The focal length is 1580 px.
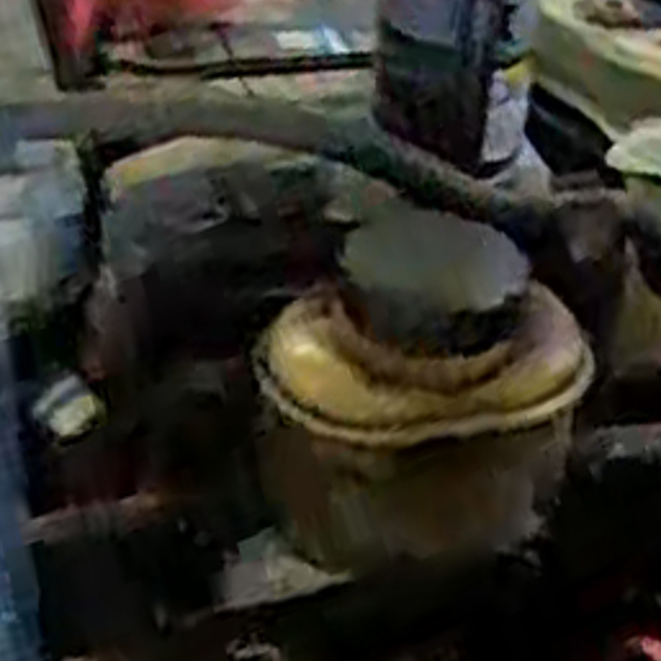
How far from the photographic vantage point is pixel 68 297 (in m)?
0.623

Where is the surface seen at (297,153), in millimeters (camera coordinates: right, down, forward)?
(-13, -70, 620)

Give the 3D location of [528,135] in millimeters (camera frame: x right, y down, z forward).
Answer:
(84, -83, 663)

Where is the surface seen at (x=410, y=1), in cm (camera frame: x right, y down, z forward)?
(3.1, -13.1, 62.0)

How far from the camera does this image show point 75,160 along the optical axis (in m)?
0.593

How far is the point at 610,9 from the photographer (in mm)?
822

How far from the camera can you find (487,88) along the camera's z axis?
638mm

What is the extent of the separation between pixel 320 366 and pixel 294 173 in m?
0.094

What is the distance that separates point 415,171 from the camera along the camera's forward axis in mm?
634

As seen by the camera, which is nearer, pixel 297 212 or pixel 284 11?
pixel 297 212

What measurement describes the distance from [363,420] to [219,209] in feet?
0.360

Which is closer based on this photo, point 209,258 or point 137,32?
point 209,258

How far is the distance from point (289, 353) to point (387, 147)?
0.109 meters

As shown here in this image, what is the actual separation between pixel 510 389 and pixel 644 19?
0.333 metres

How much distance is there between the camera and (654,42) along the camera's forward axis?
0.807 m

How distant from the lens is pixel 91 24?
29.33 inches

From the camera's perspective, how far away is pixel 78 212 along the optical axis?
1.993 feet

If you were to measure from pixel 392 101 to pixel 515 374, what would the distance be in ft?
0.451

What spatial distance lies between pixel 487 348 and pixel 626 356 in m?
0.171

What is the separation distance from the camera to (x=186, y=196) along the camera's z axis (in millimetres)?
606
